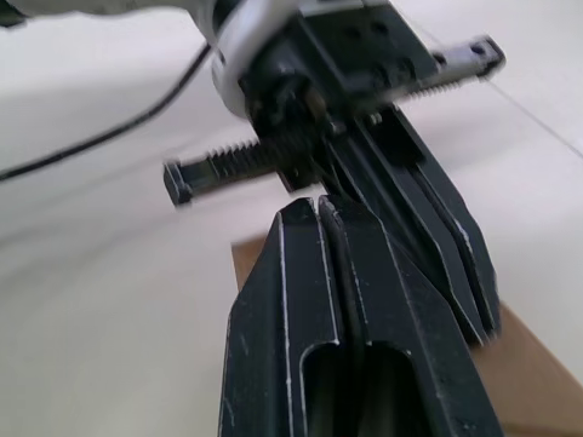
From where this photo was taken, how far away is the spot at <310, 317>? about 63 mm
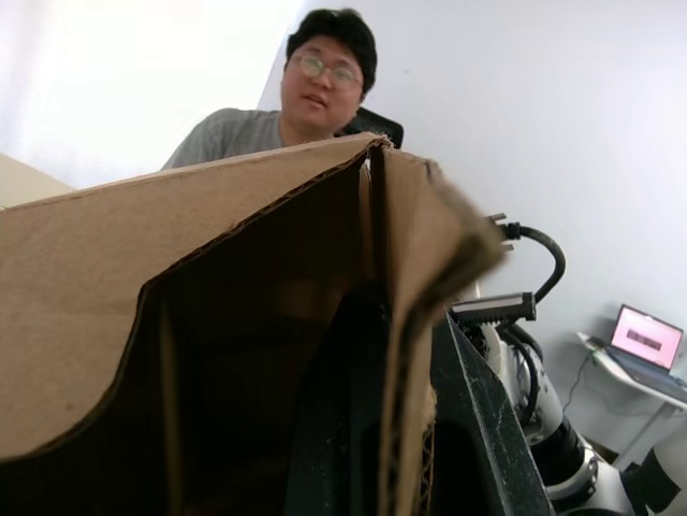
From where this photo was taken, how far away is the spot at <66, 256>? about 66 mm
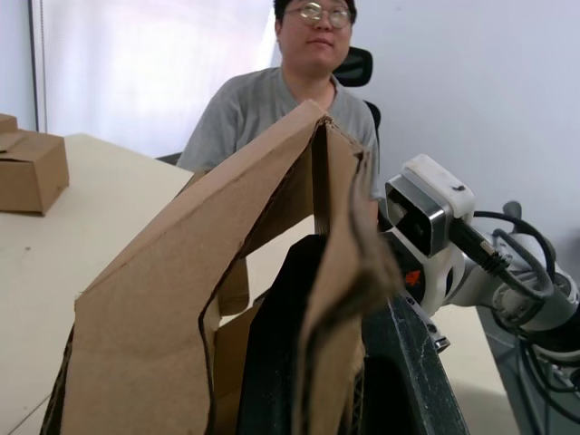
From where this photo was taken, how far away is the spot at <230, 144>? about 892 mm
